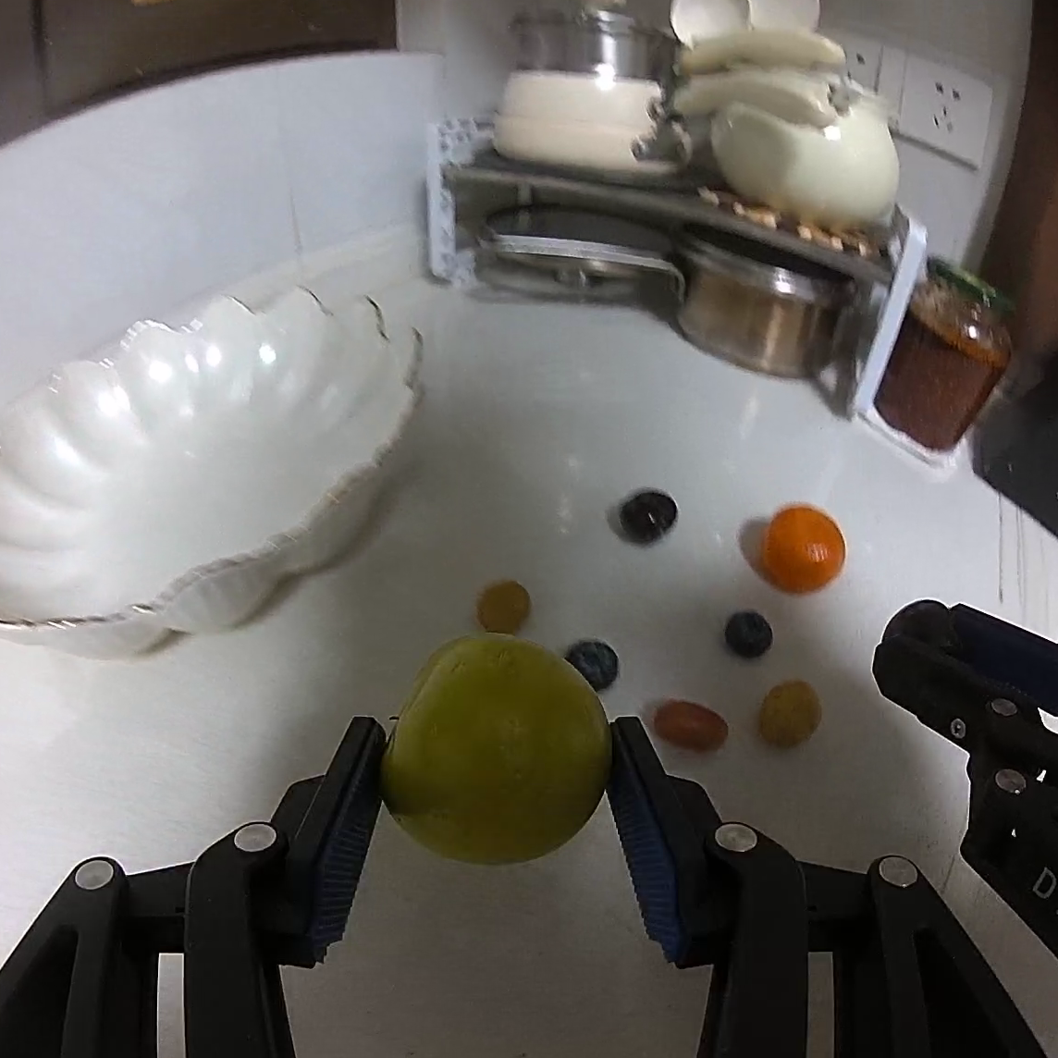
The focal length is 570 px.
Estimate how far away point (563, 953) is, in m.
0.160
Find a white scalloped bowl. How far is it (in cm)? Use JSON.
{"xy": [142, 501], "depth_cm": 29.1}
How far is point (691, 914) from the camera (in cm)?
6.2
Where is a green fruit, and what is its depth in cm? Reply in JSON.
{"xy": [498, 756], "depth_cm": 9.3}
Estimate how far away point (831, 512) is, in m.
0.301
